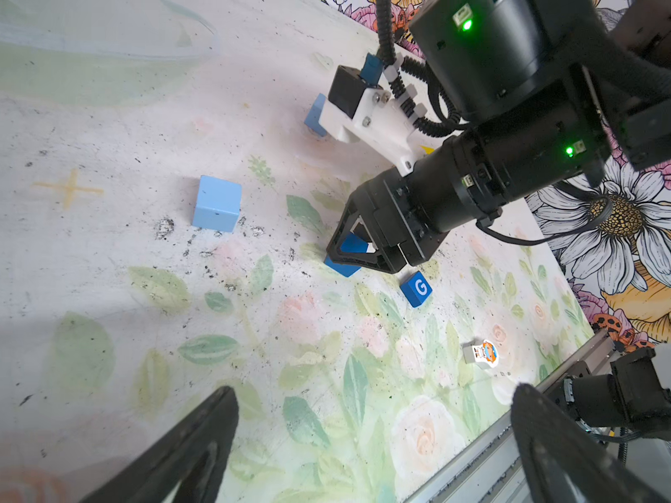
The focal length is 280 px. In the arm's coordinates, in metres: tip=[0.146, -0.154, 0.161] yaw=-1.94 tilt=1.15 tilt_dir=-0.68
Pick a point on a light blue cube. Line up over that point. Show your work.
Light blue cube: pixel (217, 210)
Going straight down, the gripper lands at: (250, 426)
Offset right in the image ~ -0.065 m
Offset up in the image ~ 0.134 m
Image right, in the arm's axes = (cos(yaw), sin(yaw)) = (cos(-1.94), sin(-1.94)) = (-0.361, -0.933)
Image up, in the arm's axes = (-sin(yaw), cos(yaw)) = (0.933, -0.361)
Move = offset right * image right + offset up * image up = -0.065 * (-0.361, -0.933) + 0.134 * (0.933, -0.361) = (0.148, 0.012) m
New position = tip + move = (0.146, -0.154) + (0.148, 0.012) = (0.294, -0.142) m
Length of the move = sqrt(0.148**2 + 0.012**2) = 0.148 m
Lined up before the move (within 0.02 m)? 0.148 >= 0.02, so no
